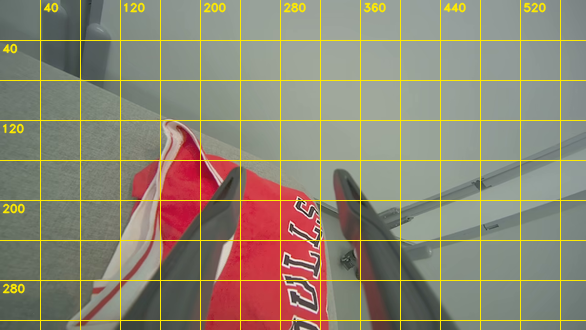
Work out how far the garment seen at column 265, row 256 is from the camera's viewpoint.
19.6 cm
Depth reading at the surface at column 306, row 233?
24.9 cm
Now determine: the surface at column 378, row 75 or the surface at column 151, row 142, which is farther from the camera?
the surface at column 378, row 75
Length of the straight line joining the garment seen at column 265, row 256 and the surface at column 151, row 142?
15.5 cm
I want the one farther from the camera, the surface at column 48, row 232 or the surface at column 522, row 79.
the surface at column 522, row 79
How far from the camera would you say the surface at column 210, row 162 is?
20.7 cm
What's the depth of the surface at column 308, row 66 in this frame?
44.2 cm
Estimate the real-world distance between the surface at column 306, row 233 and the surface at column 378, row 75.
36.5 cm
